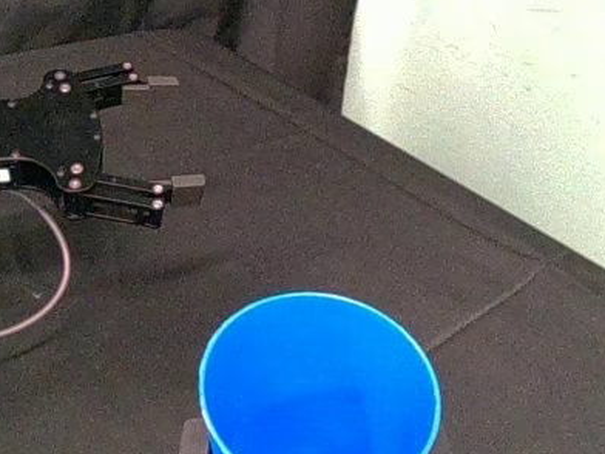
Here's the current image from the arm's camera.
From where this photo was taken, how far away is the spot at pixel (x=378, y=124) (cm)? 99.3 cm from the camera.
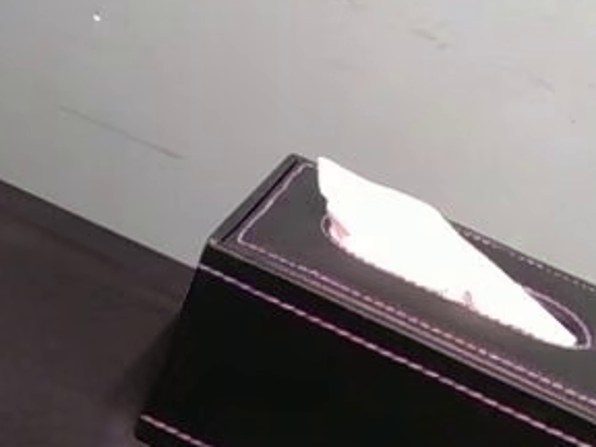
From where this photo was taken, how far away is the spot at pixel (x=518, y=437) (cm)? 28.3 cm from the camera.
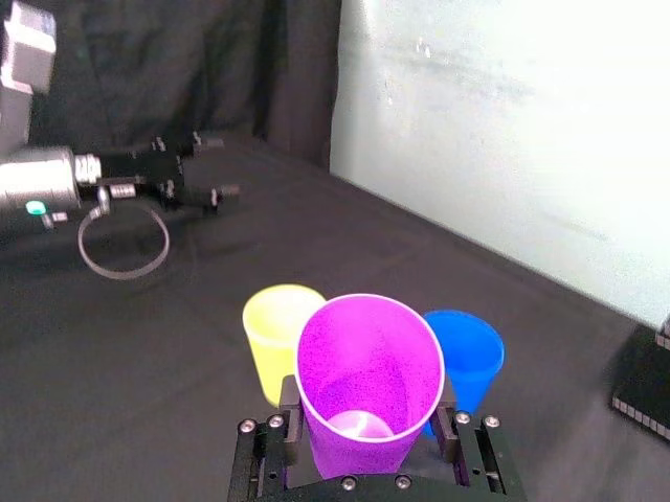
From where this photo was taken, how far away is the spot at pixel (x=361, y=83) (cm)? 96.2 cm from the camera.
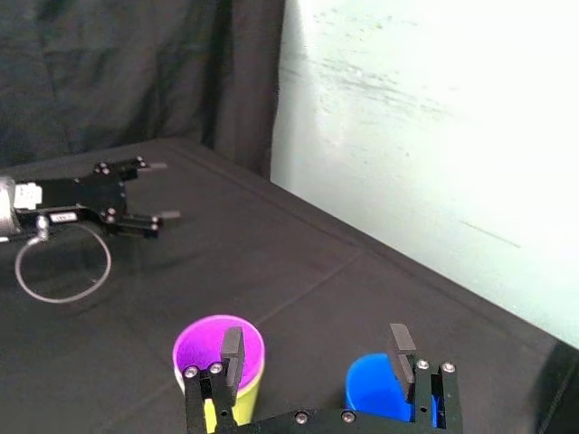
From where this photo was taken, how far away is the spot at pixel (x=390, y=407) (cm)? 28.9 cm from the camera.
